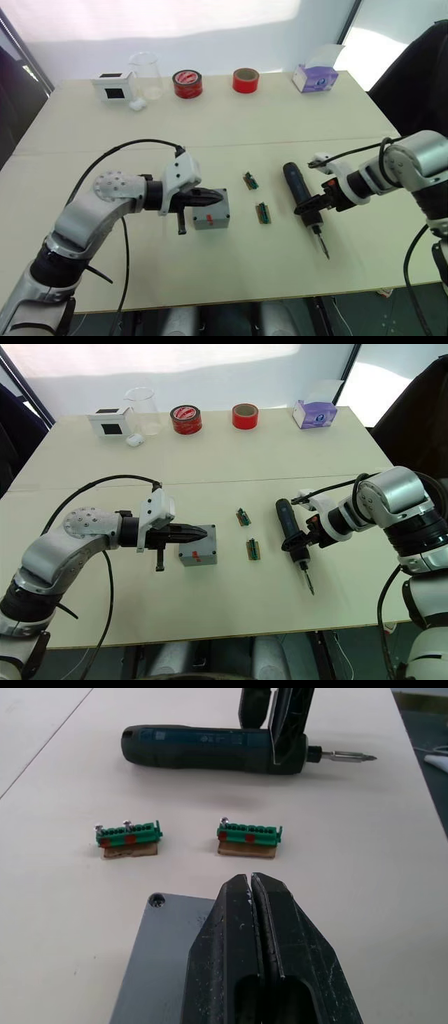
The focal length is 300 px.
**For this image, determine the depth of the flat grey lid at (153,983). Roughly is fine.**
about 12 cm

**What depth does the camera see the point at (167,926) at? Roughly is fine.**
about 13 cm

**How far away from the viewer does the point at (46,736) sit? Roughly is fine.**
about 34 cm

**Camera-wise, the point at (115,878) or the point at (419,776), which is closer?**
the point at (115,878)

